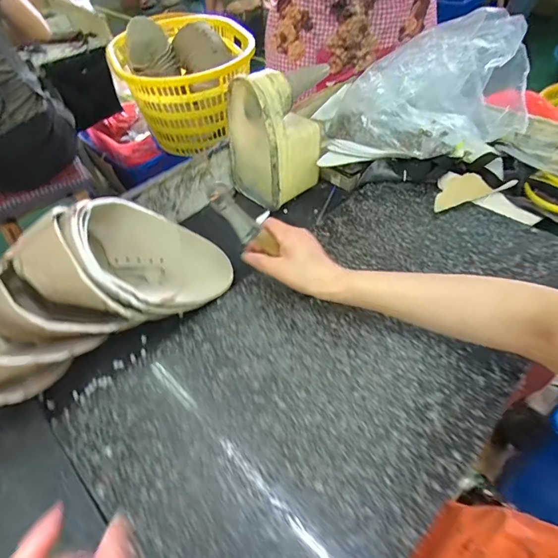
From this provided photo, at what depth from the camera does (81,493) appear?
0.39 m

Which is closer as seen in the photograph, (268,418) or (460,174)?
(268,418)

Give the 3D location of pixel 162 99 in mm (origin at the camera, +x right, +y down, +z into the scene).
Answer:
(-349, -540, 1173)

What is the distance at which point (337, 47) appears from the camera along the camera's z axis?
2.527 ft

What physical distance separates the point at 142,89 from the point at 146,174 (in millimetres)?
543

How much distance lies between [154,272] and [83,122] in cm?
112.2

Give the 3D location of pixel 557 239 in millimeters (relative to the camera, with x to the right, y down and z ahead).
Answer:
(388, -55, 544)

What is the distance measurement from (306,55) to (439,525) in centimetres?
83.2

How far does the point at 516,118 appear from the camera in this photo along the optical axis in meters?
0.65

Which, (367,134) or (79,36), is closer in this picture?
(367,134)

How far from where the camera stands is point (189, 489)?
0.38 metres

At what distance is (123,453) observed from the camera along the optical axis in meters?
0.41

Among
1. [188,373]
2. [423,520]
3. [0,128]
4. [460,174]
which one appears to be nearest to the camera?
[423,520]

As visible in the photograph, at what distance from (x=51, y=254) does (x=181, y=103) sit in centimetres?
88.9

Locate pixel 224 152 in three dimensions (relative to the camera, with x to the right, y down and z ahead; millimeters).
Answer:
(-93, -217, 672)

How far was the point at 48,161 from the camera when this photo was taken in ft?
3.68

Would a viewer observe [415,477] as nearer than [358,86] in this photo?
Yes

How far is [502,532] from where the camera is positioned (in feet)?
1.41

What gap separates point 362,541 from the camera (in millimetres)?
343

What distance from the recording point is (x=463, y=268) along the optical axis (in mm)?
535

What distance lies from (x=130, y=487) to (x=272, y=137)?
0.48m

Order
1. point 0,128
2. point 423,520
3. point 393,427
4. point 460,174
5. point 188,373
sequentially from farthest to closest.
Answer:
point 0,128
point 460,174
point 188,373
point 393,427
point 423,520

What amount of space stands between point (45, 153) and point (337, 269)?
3.413ft
